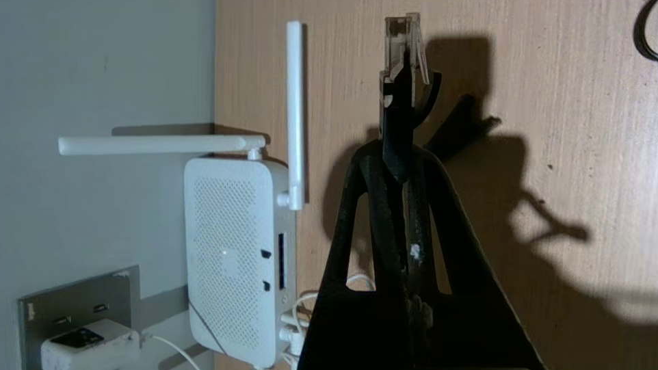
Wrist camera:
Question: Compared to the white adapter near column 89, row 350, how much farther from the lens is the surface at column 128, row 241? Answer in inches. Leave out the unit.
Answer: 3.0

Question: Compared to the surface at column 347, row 96, how much farther from the lens is the surface at column 174, row 340? Answer in inches. Leave out the unit.
Answer: 3.8

Question: Can you tell how far the surface at column 317, row 100 is from the camera? Answer in inches. Leave out the unit.
Answer: 17.6

